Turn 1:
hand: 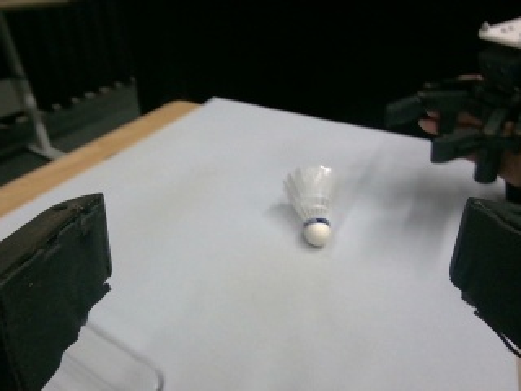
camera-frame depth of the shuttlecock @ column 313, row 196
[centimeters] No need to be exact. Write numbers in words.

thirty-seven centimetres

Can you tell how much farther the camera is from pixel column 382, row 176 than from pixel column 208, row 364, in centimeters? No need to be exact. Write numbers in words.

twenty-two centimetres

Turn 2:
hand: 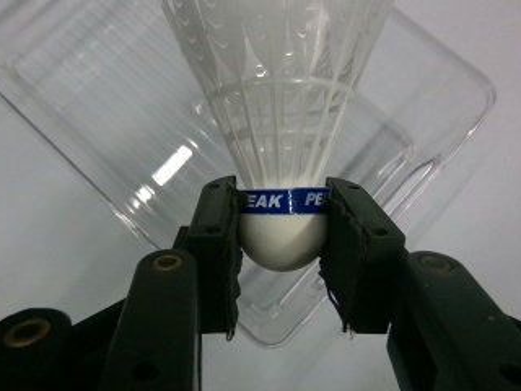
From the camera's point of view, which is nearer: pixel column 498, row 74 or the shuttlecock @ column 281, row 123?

the shuttlecock @ column 281, row 123

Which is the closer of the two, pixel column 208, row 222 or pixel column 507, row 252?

pixel column 208, row 222

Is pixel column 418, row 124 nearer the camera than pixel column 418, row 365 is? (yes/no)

no

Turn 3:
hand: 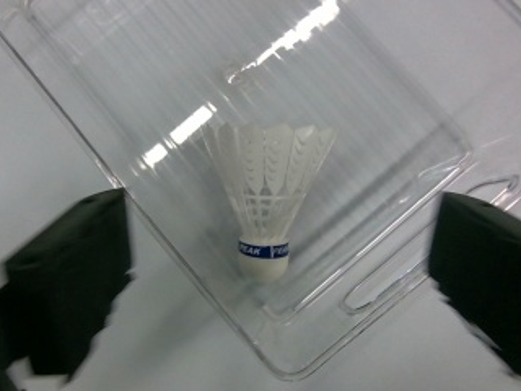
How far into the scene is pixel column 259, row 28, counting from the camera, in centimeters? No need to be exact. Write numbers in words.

twenty-one centimetres

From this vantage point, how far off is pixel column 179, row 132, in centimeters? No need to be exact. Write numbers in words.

twenty-one centimetres

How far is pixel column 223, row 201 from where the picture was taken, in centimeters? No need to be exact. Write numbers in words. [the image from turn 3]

twenty centimetres

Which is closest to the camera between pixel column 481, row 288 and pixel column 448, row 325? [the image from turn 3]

pixel column 481, row 288

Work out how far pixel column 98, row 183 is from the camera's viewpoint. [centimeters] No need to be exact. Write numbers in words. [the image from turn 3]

twenty centimetres

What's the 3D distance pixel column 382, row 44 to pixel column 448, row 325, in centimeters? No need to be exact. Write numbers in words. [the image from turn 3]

sixteen centimetres

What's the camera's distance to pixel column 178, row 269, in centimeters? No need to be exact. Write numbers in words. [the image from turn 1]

thirty-three centimetres

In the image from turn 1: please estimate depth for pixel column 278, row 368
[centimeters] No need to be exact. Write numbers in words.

twenty-six centimetres

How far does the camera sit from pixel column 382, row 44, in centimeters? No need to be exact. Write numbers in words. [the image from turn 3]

twenty-one centimetres

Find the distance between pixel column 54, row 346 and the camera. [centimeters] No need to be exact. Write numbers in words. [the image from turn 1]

seven centimetres

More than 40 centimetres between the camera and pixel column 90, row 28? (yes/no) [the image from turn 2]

no

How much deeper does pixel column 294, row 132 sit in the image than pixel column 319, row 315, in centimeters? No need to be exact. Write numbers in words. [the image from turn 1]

twenty-nine centimetres

